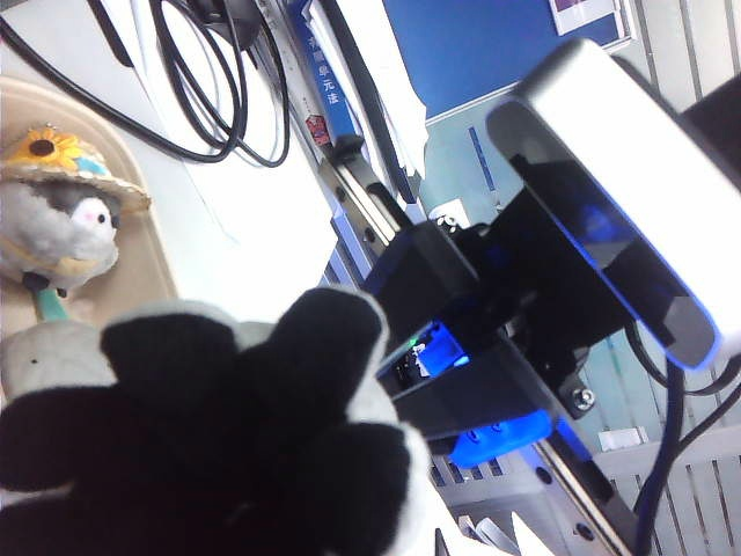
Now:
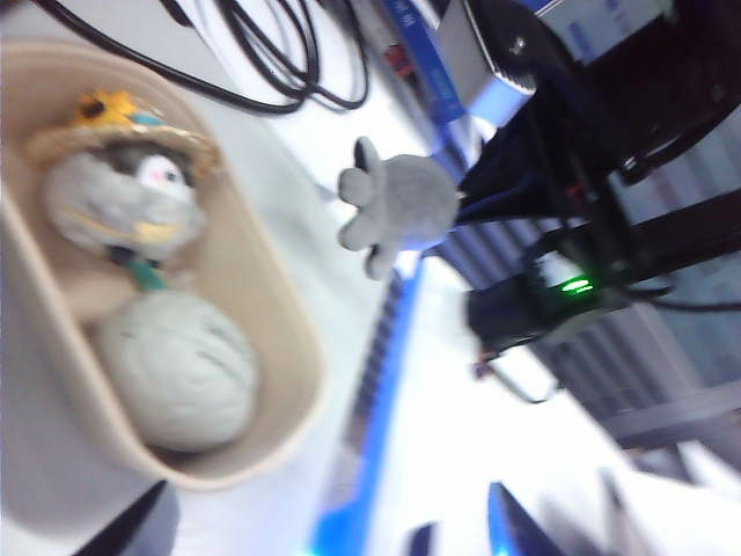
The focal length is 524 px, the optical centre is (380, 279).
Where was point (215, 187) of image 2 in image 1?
[135, 228]
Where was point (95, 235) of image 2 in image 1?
[16, 261]
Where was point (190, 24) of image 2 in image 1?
[132, 67]
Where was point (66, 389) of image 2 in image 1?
out of view
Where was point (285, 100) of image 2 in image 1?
[209, 150]
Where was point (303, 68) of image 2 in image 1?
[230, 123]
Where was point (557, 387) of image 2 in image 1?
hidden
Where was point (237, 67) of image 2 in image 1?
[169, 113]
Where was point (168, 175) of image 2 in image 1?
[99, 217]
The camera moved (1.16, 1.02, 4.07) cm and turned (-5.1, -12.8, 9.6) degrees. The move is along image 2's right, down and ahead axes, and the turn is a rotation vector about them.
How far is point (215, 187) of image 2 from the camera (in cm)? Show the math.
Match in image 1: (135, 228)
Lens distortion: small
Corrected for the turn = (135, 228) rotated by (5.1, 12.8, -9.6) degrees = (256, 216)
Shift in x = 256 - 215 = 41 px
Pixels from centre = 256 - 380 = -124 px
Depth = (focal length * move right - pixels from centre * move ahead) / shift = (524 * 1.16 - (-124) * 4.07) / 41 = (607.84 - (-504.68)) / 41 = 1112.52 / 41 = 27.1 cm
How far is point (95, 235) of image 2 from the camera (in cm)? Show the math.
Match in image 1: (16, 261)
Lens distortion: small
Corrected for the turn = (16, 261) rotated by (5.1, 12.8, -9.6) degrees = (166, 264)
Shift in x = 166 - 95 = 71 px
Pixels from centre = 166 - 380 = -214 px
Depth = (focal length * move right - pixels from centre * move ahead) / shift = (524 * 1.16 - (-214) * 4.07) / 71 = (607.84 - (-870.98)) / 71 = 1478.82 / 71 = 20.8 cm
